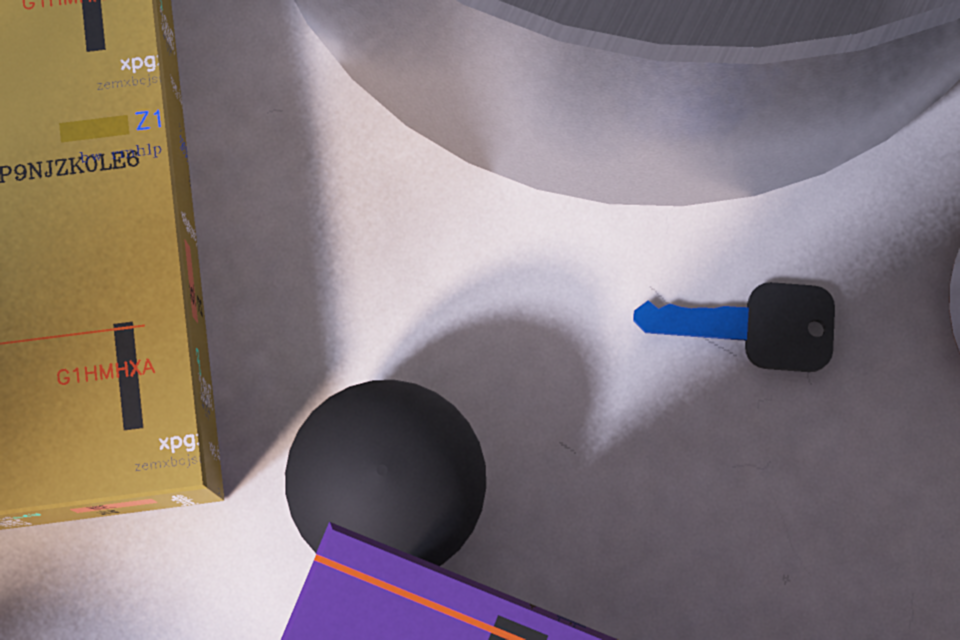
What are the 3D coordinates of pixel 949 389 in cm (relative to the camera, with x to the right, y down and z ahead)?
(10.6, 1.6, 43.8)

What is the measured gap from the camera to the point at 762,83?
34.4 cm

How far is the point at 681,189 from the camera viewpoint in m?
0.427

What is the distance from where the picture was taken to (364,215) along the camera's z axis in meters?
0.443

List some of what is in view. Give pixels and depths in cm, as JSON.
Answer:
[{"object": "key", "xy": [758, 325], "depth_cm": 43.7}]

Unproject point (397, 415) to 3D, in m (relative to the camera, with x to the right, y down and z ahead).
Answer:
(-0.017, 0.020, 0.396)

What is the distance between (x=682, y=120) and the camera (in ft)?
1.210

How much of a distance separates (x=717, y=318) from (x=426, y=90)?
3.42 inches

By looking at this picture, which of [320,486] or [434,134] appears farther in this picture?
[434,134]

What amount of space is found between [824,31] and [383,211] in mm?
110

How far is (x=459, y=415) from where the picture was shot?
0.407m

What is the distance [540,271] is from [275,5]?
8.8 cm

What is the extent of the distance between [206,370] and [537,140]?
91mm

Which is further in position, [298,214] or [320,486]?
[298,214]

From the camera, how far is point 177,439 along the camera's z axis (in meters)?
0.402

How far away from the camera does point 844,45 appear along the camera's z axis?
1.088 feet

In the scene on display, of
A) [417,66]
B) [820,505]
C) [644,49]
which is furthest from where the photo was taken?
[820,505]

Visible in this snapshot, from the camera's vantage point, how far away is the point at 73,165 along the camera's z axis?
0.412 m
